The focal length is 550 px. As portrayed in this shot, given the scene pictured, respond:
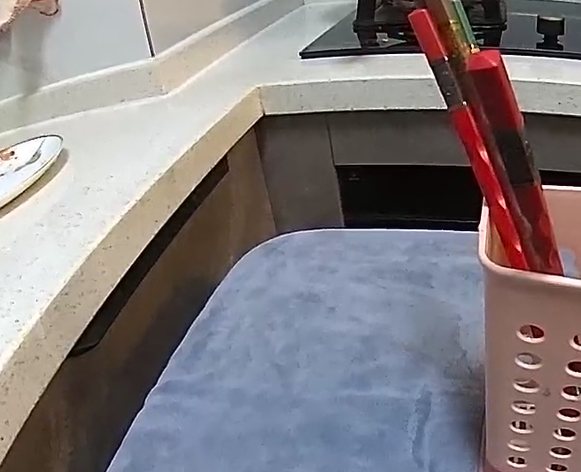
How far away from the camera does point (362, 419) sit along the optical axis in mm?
296

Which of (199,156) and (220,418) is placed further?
(199,156)

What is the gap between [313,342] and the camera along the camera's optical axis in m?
0.36

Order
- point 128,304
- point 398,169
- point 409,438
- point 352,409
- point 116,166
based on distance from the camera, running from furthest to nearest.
point 398,169
point 116,166
point 128,304
point 352,409
point 409,438

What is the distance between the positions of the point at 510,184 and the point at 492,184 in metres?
0.06

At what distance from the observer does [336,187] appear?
2.352 feet

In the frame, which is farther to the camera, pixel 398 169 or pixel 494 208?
pixel 398 169

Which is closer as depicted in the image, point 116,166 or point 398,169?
point 116,166

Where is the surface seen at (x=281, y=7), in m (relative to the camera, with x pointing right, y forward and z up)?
(-0.038, 1.032, 0.459)

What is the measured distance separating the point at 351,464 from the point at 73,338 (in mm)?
222

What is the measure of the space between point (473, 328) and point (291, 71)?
457 mm

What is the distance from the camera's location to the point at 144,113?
657 millimetres

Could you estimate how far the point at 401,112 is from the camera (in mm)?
625

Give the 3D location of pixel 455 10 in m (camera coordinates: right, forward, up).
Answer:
(0.056, 0.187, 0.087)

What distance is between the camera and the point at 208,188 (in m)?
0.56

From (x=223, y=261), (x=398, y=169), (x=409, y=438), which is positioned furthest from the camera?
(x=398, y=169)

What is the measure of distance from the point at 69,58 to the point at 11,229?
1.160 ft

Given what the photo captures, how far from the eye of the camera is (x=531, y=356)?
0.590ft

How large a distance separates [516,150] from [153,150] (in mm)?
461

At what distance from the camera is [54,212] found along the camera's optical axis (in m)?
0.47

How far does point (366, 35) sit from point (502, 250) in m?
0.64

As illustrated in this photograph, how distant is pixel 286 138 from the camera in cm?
69.3

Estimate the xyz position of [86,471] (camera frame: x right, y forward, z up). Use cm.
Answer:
(-17.2, 38.6, -17.5)
